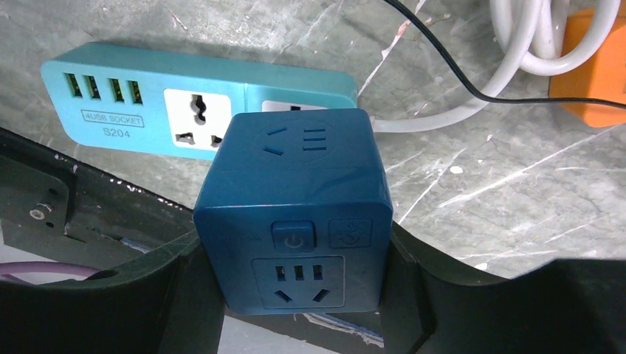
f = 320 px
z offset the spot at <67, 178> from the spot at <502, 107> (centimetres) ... 4
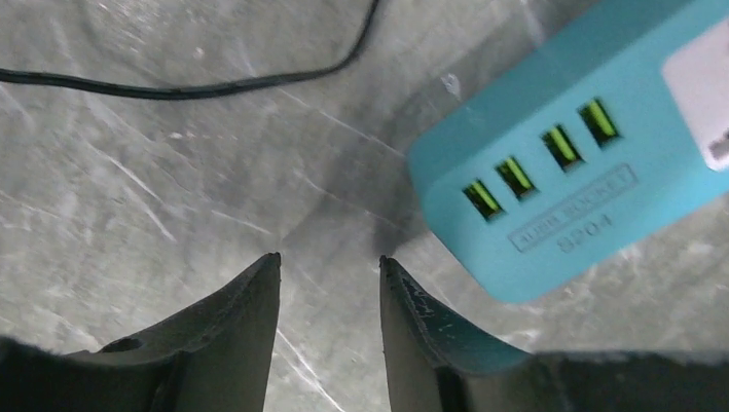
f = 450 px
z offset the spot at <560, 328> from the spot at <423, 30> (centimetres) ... 5
